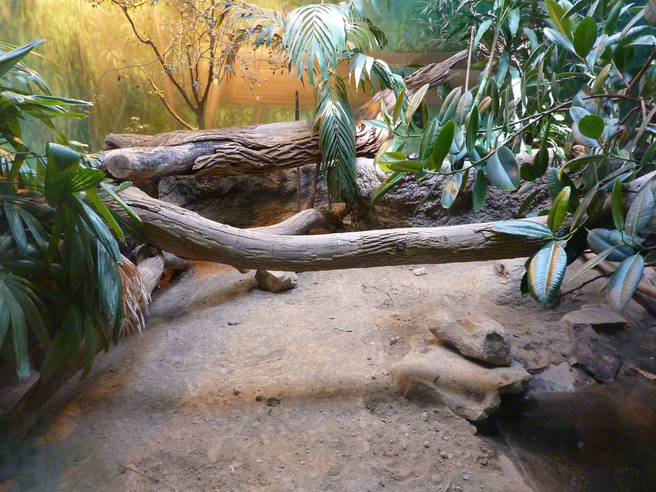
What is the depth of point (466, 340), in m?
1.64
